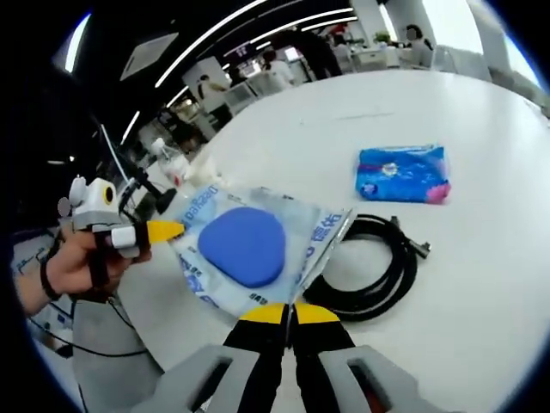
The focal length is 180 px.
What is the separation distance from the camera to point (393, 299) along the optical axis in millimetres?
117

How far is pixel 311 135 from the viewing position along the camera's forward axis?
366 mm

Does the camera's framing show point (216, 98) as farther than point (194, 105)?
No

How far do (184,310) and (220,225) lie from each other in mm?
159

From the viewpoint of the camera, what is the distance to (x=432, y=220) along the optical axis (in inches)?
5.88

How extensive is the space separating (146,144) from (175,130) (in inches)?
43.18

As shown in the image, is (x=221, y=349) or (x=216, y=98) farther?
(x=216, y=98)

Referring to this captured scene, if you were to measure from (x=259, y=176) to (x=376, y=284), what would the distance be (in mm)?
277

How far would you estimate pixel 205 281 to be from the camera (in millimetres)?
152

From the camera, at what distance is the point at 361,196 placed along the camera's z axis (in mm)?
213

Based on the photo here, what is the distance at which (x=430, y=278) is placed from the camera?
0.120m

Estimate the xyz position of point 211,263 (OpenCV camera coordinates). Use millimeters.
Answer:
(-69, 46, 160)

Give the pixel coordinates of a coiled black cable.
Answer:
[374,266]

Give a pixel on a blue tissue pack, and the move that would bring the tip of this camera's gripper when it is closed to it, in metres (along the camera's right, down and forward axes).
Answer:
(404, 173), offset (0.143, -0.109, 0.066)

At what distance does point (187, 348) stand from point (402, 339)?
253 mm

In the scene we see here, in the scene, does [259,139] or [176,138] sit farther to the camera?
[176,138]

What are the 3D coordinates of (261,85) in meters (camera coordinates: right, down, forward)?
(-0.295, -1.688, 1.932)

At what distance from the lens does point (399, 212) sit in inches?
6.93

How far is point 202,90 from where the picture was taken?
230.7 cm
